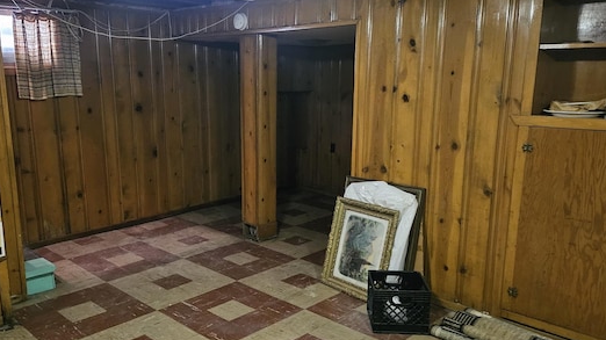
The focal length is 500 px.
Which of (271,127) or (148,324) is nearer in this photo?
(148,324)

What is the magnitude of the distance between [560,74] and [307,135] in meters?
3.91

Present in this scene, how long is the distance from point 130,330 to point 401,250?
5.83 ft

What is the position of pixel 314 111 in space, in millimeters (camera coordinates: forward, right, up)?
(6574, 139, 752)

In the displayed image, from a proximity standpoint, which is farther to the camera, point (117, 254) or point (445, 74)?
point (117, 254)

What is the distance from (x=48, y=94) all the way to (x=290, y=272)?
2575mm

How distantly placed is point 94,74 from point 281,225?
2299 mm

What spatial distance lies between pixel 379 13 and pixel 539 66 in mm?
1086

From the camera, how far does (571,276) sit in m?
2.82

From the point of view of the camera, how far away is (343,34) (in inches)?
167

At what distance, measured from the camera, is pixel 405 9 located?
329cm

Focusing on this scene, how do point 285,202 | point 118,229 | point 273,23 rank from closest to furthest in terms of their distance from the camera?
point 273,23 < point 118,229 < point 285,202

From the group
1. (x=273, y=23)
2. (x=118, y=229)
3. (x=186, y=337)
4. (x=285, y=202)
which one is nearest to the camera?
(x=186, y=337)

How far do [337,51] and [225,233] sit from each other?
2.69 metres

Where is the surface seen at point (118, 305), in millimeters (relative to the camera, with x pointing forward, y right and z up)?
(3253, -1217, -898)

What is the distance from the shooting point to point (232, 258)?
13.7 ft

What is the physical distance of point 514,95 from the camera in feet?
9.53

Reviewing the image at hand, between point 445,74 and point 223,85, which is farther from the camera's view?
point 223,85

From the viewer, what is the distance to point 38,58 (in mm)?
4116

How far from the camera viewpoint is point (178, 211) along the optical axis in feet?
17.9

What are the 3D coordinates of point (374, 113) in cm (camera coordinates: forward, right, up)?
(355, 49, 40)

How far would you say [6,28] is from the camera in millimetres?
3963

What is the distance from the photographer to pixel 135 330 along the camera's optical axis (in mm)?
2942
